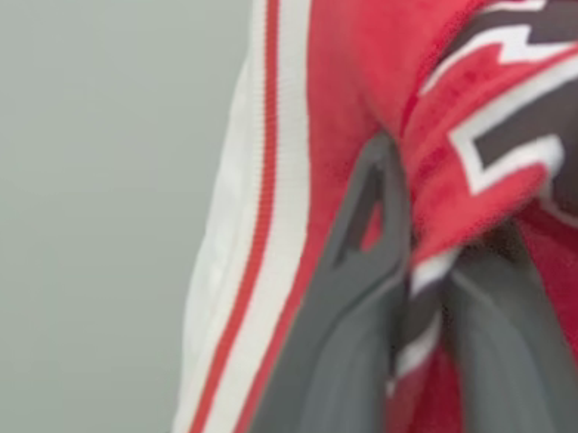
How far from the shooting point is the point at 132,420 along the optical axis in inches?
31.10

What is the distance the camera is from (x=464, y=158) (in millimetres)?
77

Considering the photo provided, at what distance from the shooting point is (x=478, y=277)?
2.97 inches

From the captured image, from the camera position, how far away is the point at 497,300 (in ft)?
0.237

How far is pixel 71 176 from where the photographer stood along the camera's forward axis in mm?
659

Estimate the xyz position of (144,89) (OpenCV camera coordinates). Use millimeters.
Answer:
(-122, -111, 655)

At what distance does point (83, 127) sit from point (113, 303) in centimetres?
17.3

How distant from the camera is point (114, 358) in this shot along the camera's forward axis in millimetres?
751

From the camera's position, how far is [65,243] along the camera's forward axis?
26.81 inches

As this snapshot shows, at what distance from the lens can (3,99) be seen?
60.9cm

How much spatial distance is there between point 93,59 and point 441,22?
1.883 feet

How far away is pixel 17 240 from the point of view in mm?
661

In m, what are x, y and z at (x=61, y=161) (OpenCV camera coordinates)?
(-0.184, -0.048, 0.649)

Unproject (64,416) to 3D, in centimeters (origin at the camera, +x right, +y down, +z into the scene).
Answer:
(-19.9, 17.9, 75.1)
